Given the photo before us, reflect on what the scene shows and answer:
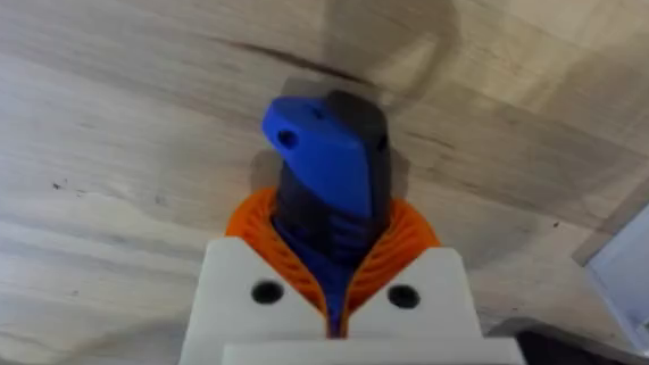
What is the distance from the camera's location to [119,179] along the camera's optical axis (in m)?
0.195

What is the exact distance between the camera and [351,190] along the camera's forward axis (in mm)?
157

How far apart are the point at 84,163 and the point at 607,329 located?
343 mm

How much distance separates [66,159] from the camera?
7.38 inches

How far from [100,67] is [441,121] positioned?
14.6cm

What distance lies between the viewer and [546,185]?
0.215m

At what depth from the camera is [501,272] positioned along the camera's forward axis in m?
0.251

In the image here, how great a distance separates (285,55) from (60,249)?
6.27 inches

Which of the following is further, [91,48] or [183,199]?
[183,199]

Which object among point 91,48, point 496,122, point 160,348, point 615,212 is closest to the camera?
point 91,48

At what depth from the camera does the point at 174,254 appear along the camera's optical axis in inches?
8.88

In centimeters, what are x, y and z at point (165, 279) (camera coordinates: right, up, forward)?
(-9.1, -5.5, 23.6)

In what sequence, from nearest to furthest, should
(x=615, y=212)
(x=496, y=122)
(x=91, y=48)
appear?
(x=91, y=48) → (x=496, y=122) → (x=615, y=212)

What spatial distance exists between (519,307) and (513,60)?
172mm

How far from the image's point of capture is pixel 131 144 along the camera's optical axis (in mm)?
186

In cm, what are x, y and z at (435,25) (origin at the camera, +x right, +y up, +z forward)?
(4.4, 6.2, 16.5)

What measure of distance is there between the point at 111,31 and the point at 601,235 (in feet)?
0.876

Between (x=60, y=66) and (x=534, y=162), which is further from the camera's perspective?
(x=534, y=162)

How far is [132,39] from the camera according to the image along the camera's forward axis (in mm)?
160

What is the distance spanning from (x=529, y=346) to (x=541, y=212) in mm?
108

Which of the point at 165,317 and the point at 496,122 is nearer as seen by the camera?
the point at 496,122

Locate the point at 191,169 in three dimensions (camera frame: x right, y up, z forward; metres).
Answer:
(-0.063, 0.006, 0.195)

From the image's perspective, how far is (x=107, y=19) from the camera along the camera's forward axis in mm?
155
